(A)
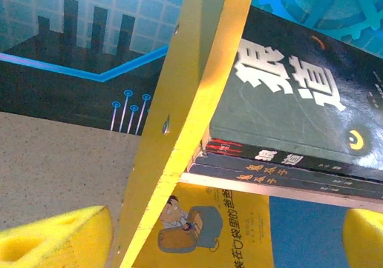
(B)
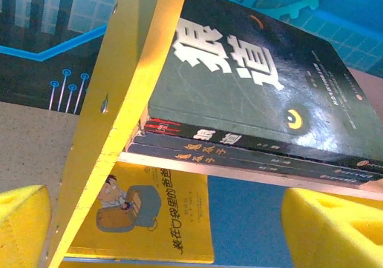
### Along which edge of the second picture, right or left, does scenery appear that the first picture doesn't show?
right

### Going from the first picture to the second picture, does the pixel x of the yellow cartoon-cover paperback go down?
yes

